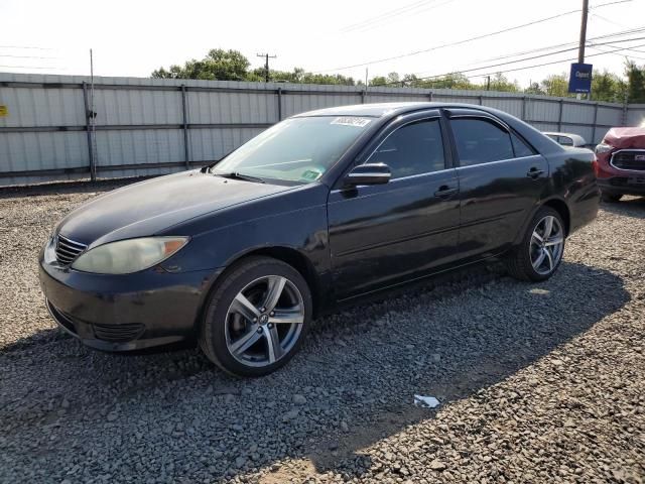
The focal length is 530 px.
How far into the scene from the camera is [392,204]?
12.0 ft

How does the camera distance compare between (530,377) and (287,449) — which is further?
(530,377)

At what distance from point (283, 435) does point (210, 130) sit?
12.2 meters

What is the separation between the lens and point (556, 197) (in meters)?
4.89

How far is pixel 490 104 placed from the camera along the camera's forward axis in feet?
66.4

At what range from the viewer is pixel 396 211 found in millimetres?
3682

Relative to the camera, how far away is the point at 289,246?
3180mm

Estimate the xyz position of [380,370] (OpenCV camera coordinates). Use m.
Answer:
(0.36, 0.80, 3.30)

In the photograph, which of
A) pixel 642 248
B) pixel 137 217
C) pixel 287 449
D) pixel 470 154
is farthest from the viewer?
pixel 642 248

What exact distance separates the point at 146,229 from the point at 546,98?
22586mm

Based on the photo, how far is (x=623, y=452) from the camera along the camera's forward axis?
250 cm

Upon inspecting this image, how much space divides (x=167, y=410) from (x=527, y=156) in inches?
144

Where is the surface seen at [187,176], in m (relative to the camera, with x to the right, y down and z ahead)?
(-1.04, -0.50, 4.12)

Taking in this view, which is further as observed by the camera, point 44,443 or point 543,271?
point 543,271

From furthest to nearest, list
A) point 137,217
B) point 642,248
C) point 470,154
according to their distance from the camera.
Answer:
point 642,248 > point 470,154 > point 137,217

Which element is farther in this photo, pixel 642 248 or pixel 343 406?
pixel 642 248

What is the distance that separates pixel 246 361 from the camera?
3.12m

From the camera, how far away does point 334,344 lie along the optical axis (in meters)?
3.68

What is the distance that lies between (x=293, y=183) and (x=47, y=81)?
10429 millimetres

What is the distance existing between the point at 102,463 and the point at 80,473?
0.10 metres

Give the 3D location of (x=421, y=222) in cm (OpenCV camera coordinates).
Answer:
(72, -14, 384)

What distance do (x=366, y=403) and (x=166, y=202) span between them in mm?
1706

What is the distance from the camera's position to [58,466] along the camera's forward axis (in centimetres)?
241
